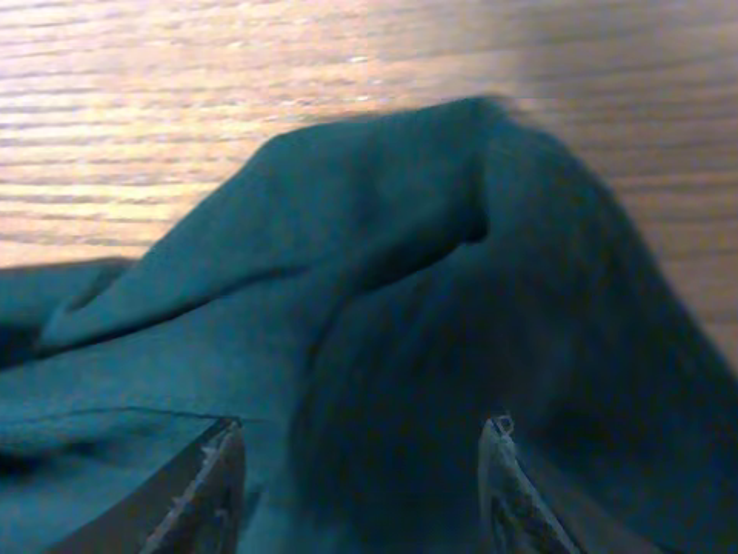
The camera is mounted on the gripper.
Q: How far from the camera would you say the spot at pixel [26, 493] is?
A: roughly 14.7 cm
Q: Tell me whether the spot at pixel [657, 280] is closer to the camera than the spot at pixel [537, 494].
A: no
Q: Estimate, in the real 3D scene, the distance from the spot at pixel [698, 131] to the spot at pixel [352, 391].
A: roughly 12.1 cm
